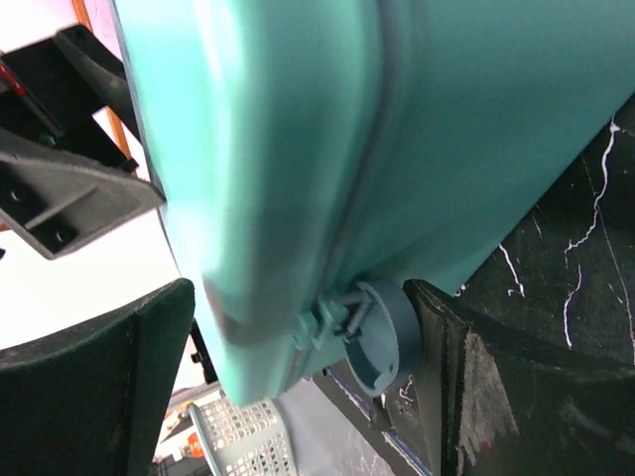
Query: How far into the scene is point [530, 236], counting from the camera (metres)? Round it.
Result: Around 0.20 metres.
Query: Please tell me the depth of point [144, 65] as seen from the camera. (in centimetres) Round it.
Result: Around 14 centimetres.
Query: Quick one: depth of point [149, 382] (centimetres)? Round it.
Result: Around 10 centimetres.
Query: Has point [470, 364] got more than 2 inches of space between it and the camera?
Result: Yes.
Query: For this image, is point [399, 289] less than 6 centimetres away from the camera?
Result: No.
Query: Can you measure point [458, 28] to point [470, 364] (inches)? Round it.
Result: Around 3 inches.
